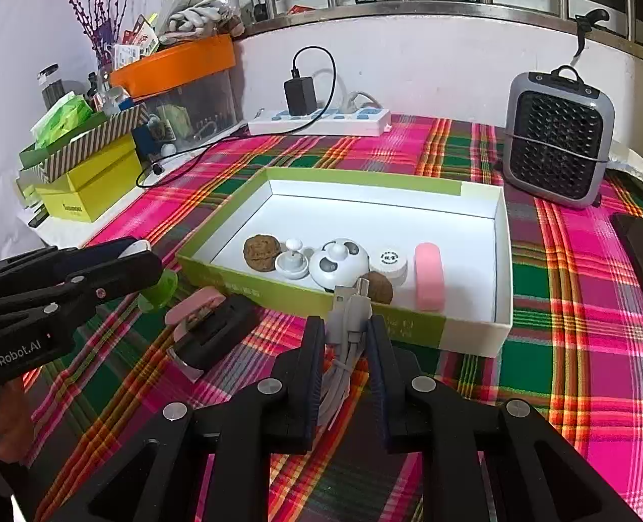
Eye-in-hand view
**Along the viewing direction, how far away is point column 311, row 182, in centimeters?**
About 31.1 centimeters.

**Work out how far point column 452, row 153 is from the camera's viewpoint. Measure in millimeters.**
About 374 millimeters.

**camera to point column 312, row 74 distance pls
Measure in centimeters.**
About 54.0 centimeters.

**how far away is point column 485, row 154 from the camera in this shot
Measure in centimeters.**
About 36.2 centimeters.

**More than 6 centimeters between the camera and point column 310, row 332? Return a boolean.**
True

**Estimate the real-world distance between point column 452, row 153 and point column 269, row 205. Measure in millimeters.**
About 252 millimeters.

